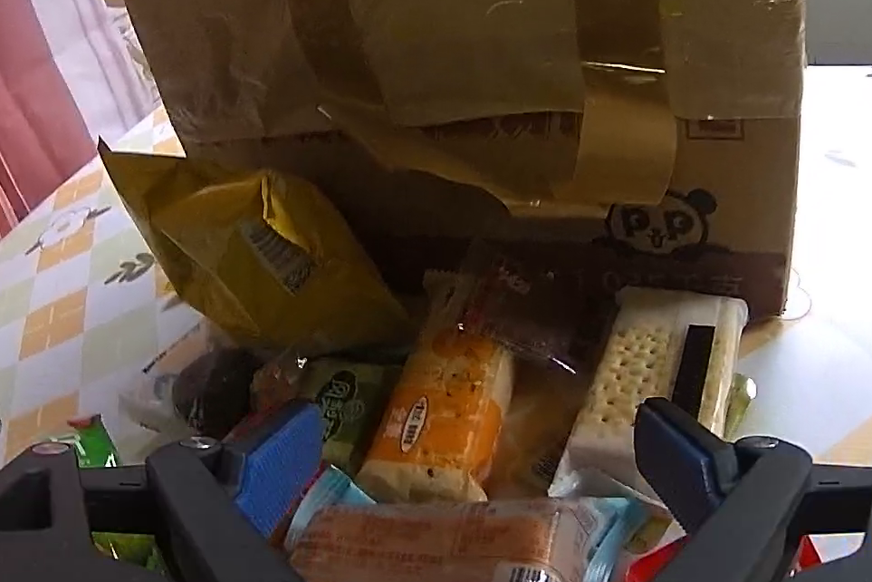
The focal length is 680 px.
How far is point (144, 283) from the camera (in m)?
0.404
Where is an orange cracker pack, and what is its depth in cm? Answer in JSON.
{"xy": [443, 415], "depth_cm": 23.3}
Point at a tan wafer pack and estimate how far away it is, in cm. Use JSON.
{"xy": [452, 542], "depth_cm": 17.6}
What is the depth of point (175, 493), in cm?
7.6
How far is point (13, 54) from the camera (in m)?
0.547
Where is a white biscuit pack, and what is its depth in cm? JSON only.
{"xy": [653, 379], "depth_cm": 22.5}
